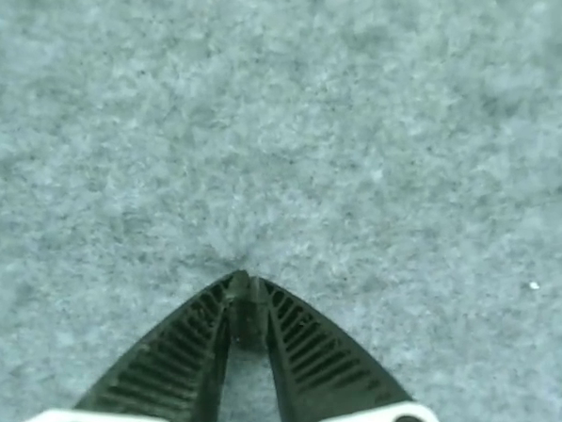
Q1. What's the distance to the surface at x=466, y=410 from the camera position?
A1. The depth at the surface at x=466, y=410 is 12.2 cm.

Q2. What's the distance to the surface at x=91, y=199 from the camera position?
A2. The depth at the surface at x=91, y=199 is 11.3 cm.

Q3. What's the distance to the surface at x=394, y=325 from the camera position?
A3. The depth at the surface at x=394, y=325 is 11.8 cm.

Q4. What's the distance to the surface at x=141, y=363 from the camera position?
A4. The depth at the surface at x=141, y=363 is 8.8 cm.

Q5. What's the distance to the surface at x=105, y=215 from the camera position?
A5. The depth at the surface at x=105, y=215 is 11.4 cm.

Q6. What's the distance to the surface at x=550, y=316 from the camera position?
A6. The depth at the surface at x=550, y=316 is 11.8 cm.

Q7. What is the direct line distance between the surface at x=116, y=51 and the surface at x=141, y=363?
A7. The surface at x=141, y=363 lies at a distance from the surface at x=116, y=51 of about 7.5 cm.

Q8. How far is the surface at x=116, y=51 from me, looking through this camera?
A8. Judging by eye, the surface at x=116, y=51 is 10.8 cm from the camera.

